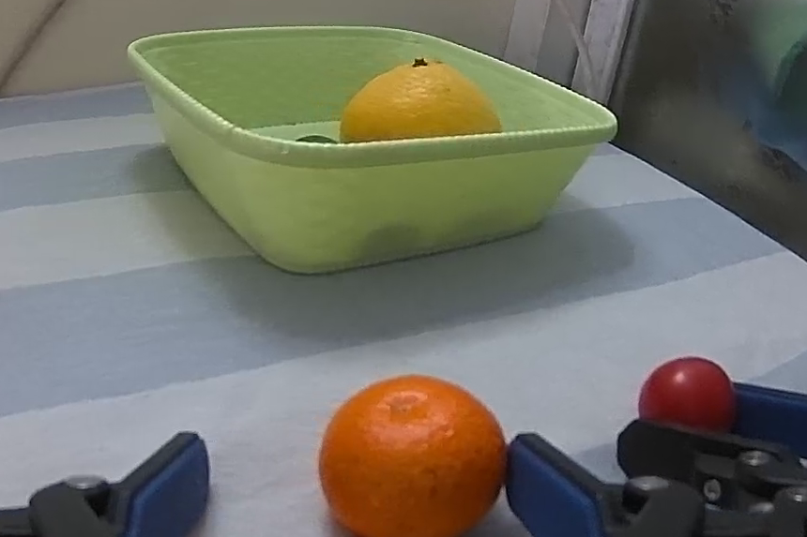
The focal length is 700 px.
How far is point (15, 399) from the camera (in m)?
0.170
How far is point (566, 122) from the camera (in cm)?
29.7
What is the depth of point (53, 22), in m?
0.399
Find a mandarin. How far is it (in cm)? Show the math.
Position in the image: (409, 462)
Edges: (317, 462), (505, 462)
Apparent size = 505 - 317 = 188 px
Real size ≈ 4.0 cm
Distance from the camera = focal length · real size / apparent size = 700 · 4.0 / 188 = 14.9 cm
